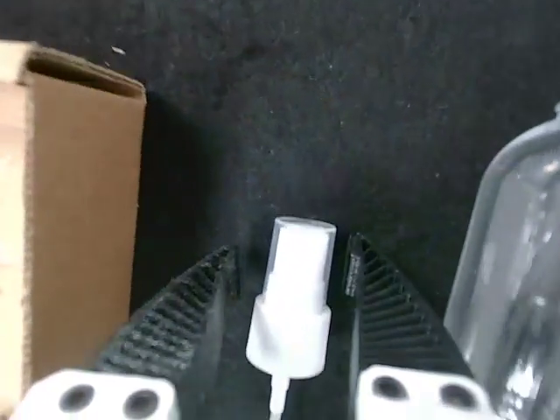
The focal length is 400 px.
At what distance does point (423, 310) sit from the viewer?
10.0cm

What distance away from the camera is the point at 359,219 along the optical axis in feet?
0.400

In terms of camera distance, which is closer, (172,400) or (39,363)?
(172,400)

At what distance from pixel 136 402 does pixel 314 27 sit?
0.102 m

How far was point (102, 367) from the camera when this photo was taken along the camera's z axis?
7.8cm

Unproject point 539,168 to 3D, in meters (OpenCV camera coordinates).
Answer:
(0.072, -0.011, 0.109)

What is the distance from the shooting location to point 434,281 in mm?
122

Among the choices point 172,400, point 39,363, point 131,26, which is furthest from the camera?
point 131,26

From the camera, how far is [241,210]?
128mm

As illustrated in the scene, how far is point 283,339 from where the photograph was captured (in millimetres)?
110

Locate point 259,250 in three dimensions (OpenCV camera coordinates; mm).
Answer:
(-5, 14, 129)

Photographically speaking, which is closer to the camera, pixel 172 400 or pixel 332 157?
pixel 172 400

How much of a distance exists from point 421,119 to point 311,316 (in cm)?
6.3

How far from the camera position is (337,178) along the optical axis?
4.75 inches

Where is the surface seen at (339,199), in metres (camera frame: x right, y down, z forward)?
(0.020, -0.002, 0.122)

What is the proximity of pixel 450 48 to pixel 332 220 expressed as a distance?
0.058m

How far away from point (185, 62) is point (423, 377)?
10.5 cm

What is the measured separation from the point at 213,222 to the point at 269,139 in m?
0.033

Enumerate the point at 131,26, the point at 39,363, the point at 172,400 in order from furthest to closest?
the point at 131,26 > the point at 39,363 > the point at 172,400

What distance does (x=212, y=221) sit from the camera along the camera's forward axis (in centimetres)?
13.0

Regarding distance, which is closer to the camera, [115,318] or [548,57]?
[548,57]

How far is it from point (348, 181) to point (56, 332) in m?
0.091

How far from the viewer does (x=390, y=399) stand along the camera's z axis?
0.077 metres
